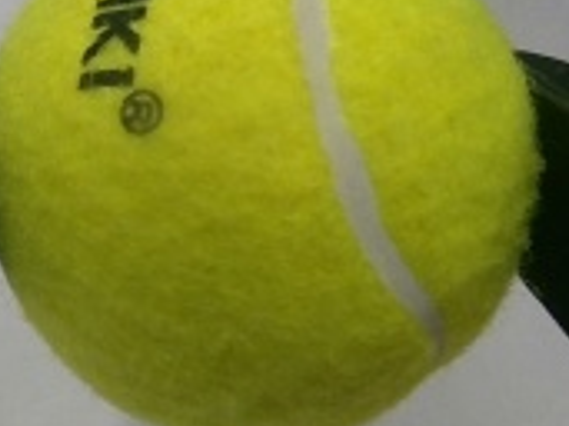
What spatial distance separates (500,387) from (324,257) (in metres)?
0.151

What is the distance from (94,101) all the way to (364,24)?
2.9 centimetres

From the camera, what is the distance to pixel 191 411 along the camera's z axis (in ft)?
0.271

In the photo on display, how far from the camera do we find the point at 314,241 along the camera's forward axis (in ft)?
0.241

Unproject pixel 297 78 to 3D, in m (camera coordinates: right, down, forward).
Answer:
(0.001, -0.014, 0.072)

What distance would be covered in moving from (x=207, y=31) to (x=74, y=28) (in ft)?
0.052

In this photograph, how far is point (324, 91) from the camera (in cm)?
7.3

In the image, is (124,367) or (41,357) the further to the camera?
(41,357)

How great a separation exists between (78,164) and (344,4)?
3.3cm

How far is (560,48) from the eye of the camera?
0.957 ft

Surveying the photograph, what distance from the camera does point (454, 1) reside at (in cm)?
8.4

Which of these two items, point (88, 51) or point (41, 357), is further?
point (41, 357)

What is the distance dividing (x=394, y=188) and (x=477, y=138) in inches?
0.51

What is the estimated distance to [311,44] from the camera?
0.073 meters

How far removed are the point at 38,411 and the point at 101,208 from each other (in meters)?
0.118

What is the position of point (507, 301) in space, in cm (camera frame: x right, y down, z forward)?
(6.5, 2.5, 22.4)

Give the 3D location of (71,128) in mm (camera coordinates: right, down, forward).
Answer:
(-23, -9, 74)

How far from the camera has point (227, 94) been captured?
0.072 metres

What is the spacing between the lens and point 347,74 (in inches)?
2.89

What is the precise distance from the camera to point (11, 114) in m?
0.080
